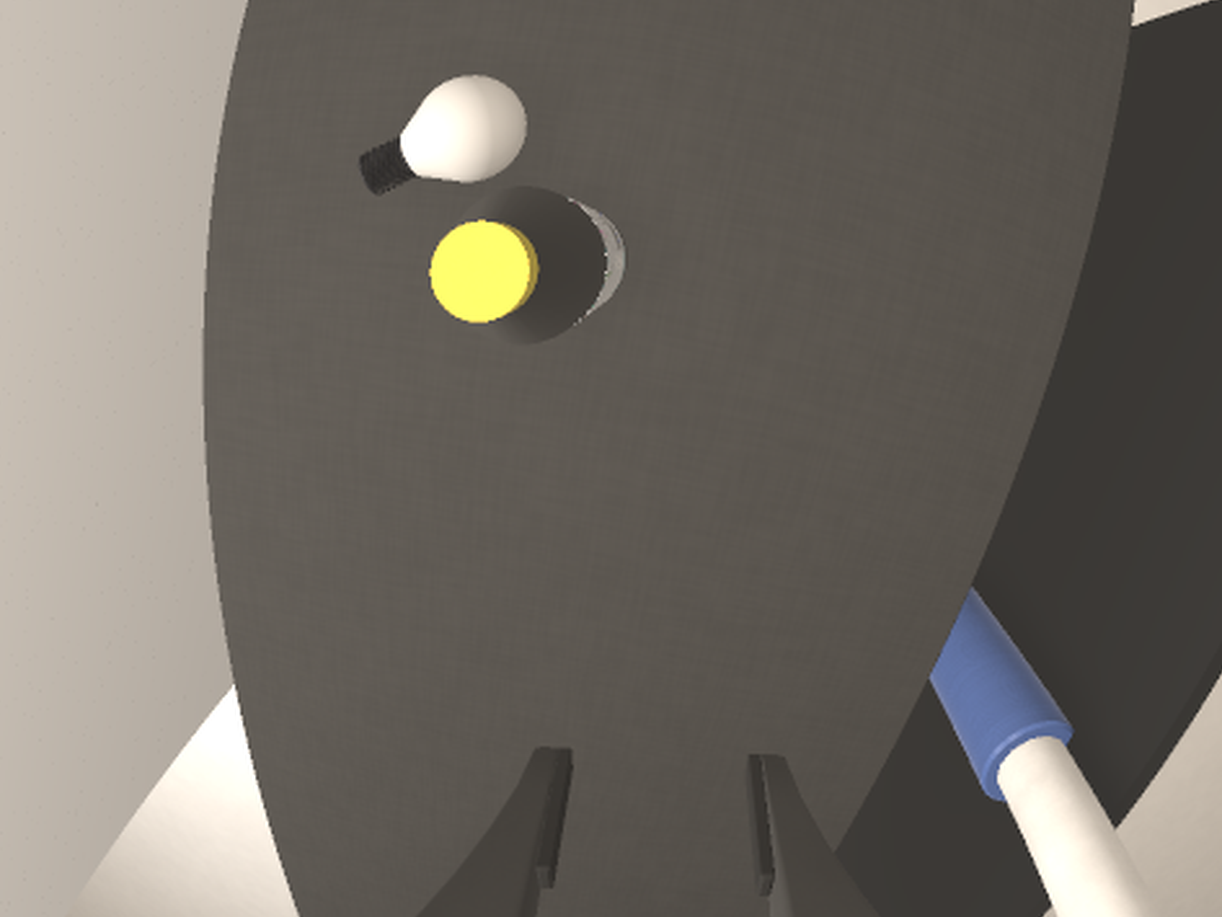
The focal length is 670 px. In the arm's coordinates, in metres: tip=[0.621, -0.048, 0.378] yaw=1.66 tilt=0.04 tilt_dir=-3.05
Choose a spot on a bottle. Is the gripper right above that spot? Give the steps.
Bottle: at (507, 267)
Where the gripper would land: (672, 392)
Error right in the picture ≈ -0.049 m
Error up in the picture ≈ 0.075 m
Picture right, in the arm's axes = (cos(yaw), sin(yaw)) = (cos(1.66), sin(1.66)) = (-0.089, 0.996)
Picture up, in the arm's axes = (-sin(yaw), cos(yaw)) = (-0.996, -0.089)
Move = error right × picture right + error up × picture up = -0.049 × (-0.089, 0.996) + 0.075 × (-0.996, -0.089) = (-0.070, -0.055) m
Target = tip + move = (0.621, -0.048) + (-0.070, -0.055) = (0.551, -0.103) m
Distance to move = √((-0.070)² + (-0.055)²) = 0.089 m
Lined up (within 0.02 m)? 0.089 ≥ 0.02, so no
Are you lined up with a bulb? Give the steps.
Bulb: at (450, 135)
Where the gripper would land: (672, 392)
Error right in the picture ≈ -0.107 m
Error up in the picture ≈ 0.138 m
Picture right, in the arm's axes = (cos(yaw), sin(yaw)) = (cos(1.66), sin(1.66)) = (-0.089, 0.996)
Picture up, in the arm's axes = (-sin(yaw), cos(yaw)) = (-0.996, -0.089)
Move = error right × picture right + error up × picture up = -0.107 × (-0.089, 0.996) + 0.138 × (-0.996, -0.089) = (-0.128, -0.119) m
Target = tip + move = (0.621, -0.048) + (-0.128, -0.119) = (0.493, -0.167) m
Distance to move = √((-0.128)² + (-0.119)²) = 0.175 m
Lined up (within 0.02 m)? 0.175 ≥ 0.02, so no
